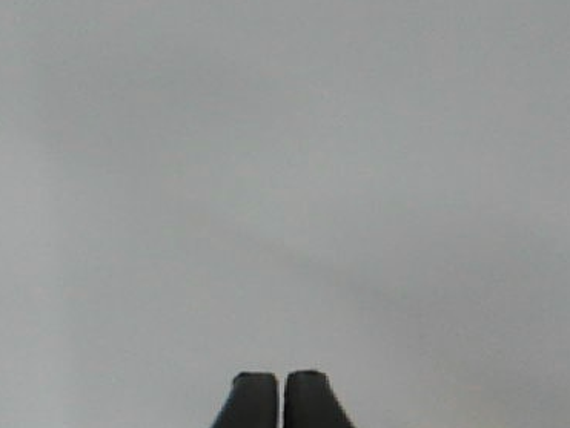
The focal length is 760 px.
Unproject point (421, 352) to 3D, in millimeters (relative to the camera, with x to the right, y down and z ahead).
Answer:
(52, 52, 284)

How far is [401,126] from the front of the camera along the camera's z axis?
0.238 meters

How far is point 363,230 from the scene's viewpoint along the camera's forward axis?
0.846ft

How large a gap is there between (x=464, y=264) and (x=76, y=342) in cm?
14.8

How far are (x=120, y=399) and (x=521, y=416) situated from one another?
0.160m

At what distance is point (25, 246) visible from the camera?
265 mm

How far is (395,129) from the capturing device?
0.783 ft

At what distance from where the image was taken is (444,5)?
0.220 meters

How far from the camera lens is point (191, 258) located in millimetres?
267

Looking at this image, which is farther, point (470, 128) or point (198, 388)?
point (198, 388)

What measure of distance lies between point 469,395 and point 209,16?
174mm

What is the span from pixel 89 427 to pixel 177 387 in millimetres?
43

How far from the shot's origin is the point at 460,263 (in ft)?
0.859

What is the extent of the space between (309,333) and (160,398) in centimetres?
6.9

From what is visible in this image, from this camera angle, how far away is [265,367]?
11.48 inches

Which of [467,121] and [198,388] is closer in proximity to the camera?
[467,121]

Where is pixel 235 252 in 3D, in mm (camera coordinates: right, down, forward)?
(-17, 14, 265)

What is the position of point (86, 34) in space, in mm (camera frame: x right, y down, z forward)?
(-60, -54, 231)

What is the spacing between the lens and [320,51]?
22.9 cm

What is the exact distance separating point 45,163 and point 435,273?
13.8 cm
